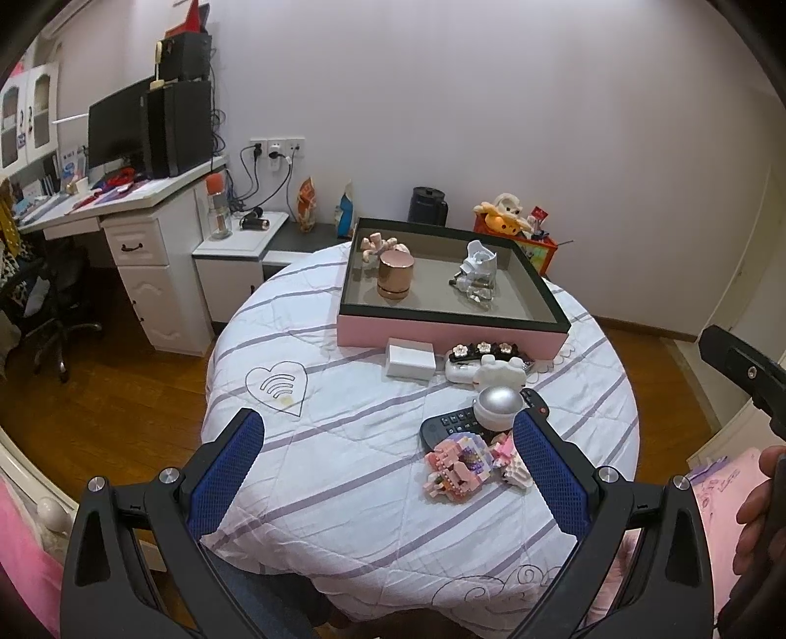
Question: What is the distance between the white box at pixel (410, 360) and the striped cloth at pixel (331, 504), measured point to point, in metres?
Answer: 0.161 m.

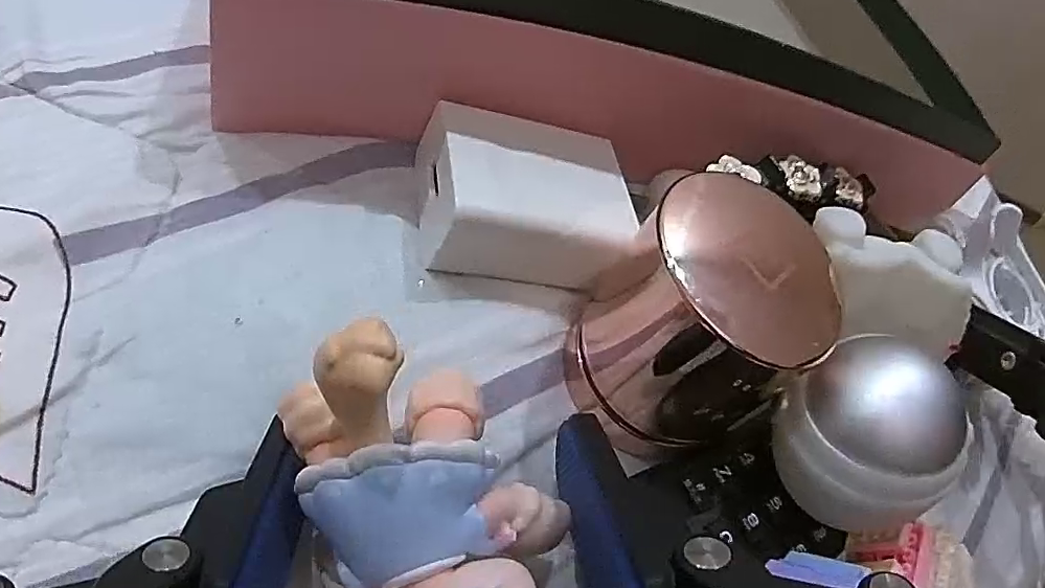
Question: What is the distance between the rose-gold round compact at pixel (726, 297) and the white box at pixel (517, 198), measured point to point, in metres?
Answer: 0.053 m.

